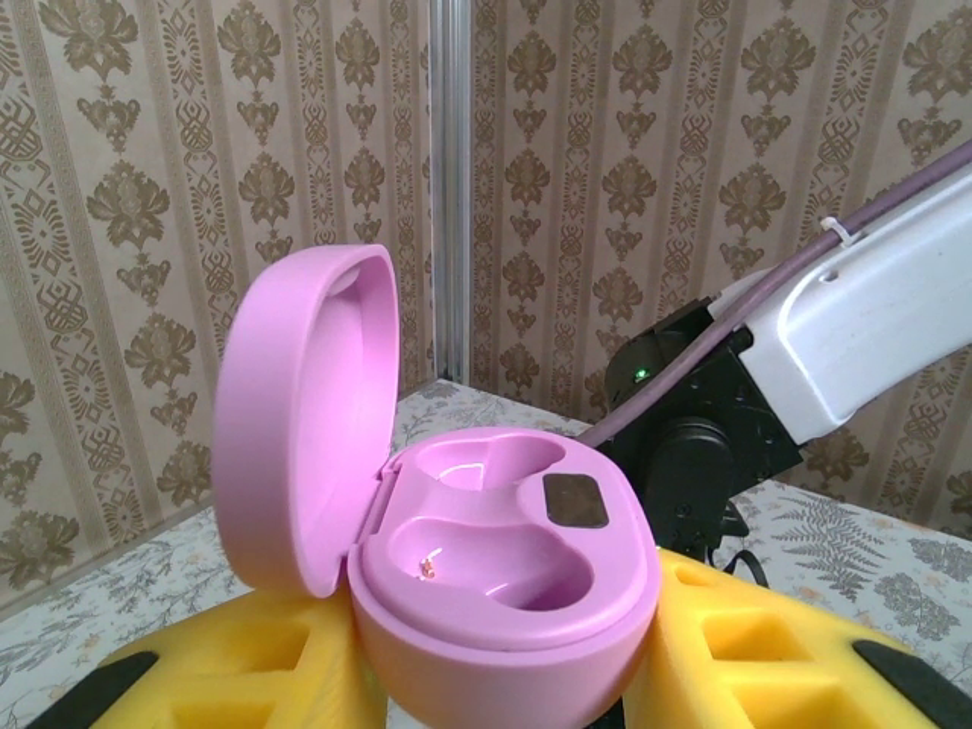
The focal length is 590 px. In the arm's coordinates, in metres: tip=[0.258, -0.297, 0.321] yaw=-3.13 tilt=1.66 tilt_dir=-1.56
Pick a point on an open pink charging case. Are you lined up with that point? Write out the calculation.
Open pink charging case: at (501, 570)
Going straight down, the gripper lands at: (502, 581)
Offset right in the image ~ 0.000 m
Offset up in the image ~ -0.011 m
Image right, in the arm's axes = (cos(yaw), sin(yaw)) = (cos(-3.13), sin(-3.13)) = (-1.000, -0.012)
Image up, in the arm's axes = (-sin(yaw), cos(yaw)) = (0.012, -1.000)
Move = offset right * image right + offset up * image up = 0.000 * (-1.000, -0.012) + (-0.011) * (0.012, -1.000) = (0.000, 0.011) m
New position = tip + move = (0.258, -0.297) + (0.000, 0.011) = (0.258, -0.286) m
Distance to move = sqrt(0.000**2 + 0.011**2) = 0.011 m
Lined up (within 0.02 m)? 0.011 < 0.02, so yes
